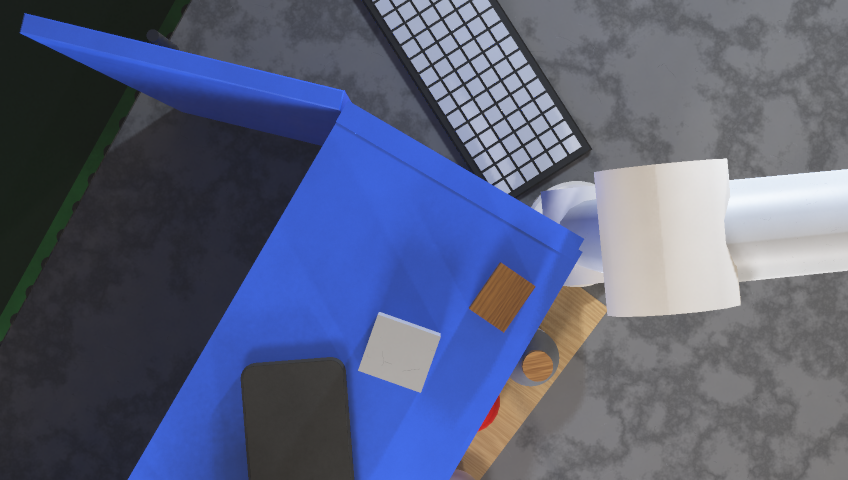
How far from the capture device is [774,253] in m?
0.932

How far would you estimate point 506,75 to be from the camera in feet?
5.194

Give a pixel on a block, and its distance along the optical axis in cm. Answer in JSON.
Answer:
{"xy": [502, 297], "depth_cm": 93.8}

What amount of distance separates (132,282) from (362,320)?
70.9cm

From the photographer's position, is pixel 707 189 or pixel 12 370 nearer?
pixel 707 189

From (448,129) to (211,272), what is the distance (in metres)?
0.317

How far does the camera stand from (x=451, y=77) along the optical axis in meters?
1.582

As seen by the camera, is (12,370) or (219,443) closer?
(219,443)

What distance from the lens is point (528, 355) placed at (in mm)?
1368

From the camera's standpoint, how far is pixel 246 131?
1.599 m

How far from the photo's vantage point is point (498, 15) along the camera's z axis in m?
1.584

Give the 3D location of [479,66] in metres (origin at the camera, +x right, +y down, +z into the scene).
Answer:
(0.063, -0.197, 1.581)

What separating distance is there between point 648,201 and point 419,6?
0.728 m

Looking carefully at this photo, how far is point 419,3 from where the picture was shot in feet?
5.187

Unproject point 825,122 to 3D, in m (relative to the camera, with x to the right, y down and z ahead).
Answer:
(0.461, -0.135, 1.599)

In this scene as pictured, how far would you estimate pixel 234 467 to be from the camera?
3.135 feet

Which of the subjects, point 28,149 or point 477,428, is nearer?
point 477,428

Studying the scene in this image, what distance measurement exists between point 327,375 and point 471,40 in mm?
723
